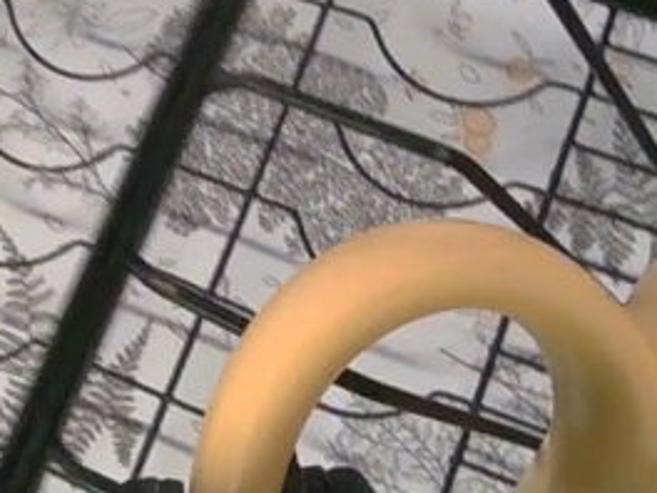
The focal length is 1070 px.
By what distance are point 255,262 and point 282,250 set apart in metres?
0.01

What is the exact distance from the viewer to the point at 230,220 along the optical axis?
1.225 feet

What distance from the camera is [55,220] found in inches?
14.82

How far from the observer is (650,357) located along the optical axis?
92 mm

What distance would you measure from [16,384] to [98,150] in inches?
3.43

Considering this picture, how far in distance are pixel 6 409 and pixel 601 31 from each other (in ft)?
0.79

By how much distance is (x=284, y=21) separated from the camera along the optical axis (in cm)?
37.8

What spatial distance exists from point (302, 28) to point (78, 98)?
0.09 meters

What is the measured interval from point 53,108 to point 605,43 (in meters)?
0.20

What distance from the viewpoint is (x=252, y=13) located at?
380mm

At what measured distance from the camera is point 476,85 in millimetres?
371

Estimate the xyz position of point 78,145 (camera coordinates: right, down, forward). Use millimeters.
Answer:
(-91, -37, 381)

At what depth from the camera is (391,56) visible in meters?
0.37

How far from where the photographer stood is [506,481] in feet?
1.16

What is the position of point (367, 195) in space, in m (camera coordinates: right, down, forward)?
(0.012, -0.018, 0.368)

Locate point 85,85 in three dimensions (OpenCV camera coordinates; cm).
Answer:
(-9.0, -5.9, 38.4)

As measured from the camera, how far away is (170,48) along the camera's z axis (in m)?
0.39
